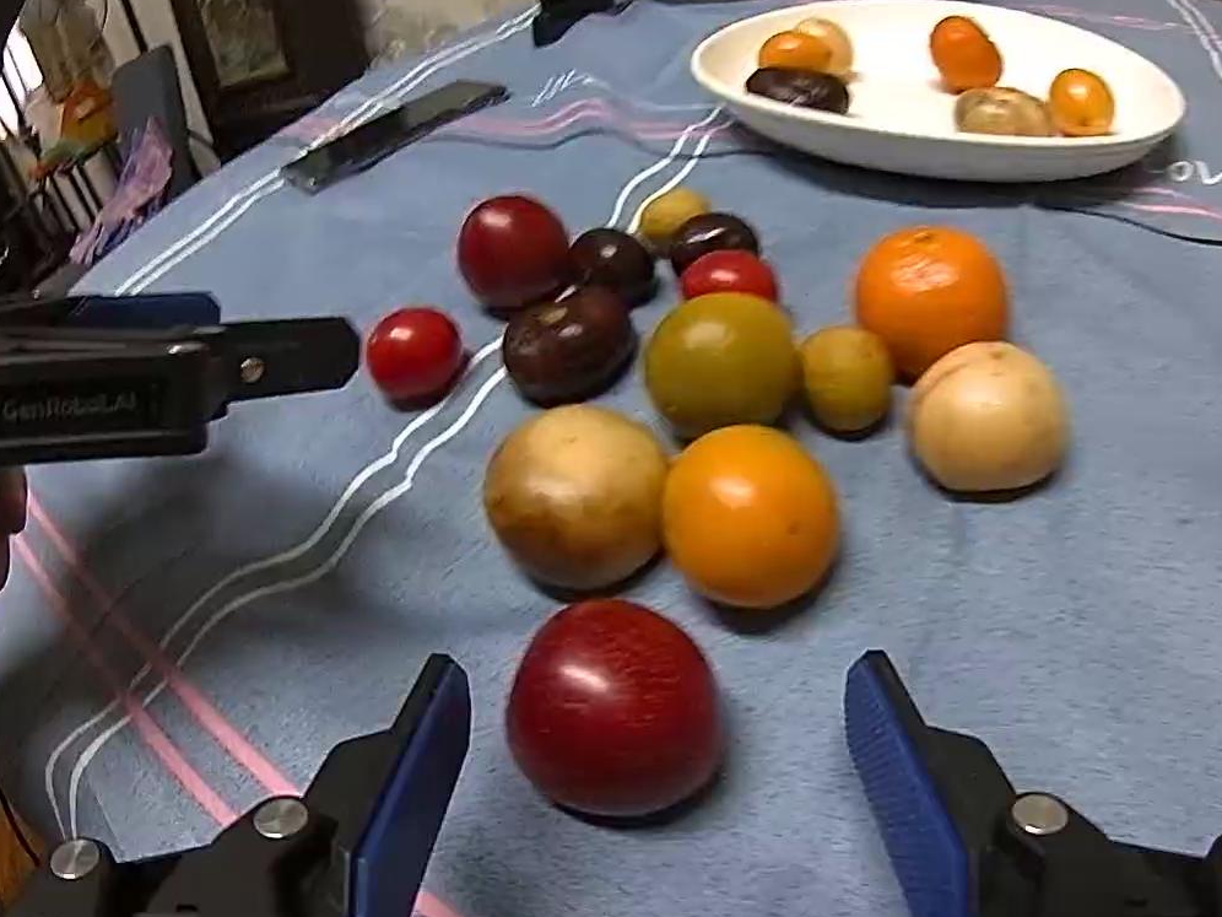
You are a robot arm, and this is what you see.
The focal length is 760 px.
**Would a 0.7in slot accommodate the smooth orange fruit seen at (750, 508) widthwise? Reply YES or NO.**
NO

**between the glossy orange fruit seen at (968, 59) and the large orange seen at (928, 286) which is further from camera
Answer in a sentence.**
Given the glossy orange fruit seen at (968, 59) and the large orange seen at (928, 286), the farther one from the lens is the glossy orange fruit.

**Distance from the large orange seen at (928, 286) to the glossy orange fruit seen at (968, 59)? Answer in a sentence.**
From the glossy orange fruit seen at (968, 59) to the large orange seen at (928, 286) it is 9.1in.

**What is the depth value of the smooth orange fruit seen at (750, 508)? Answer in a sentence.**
The smooth orange fruit seen at (750, 508) appears at a camera distance of 5.7in.

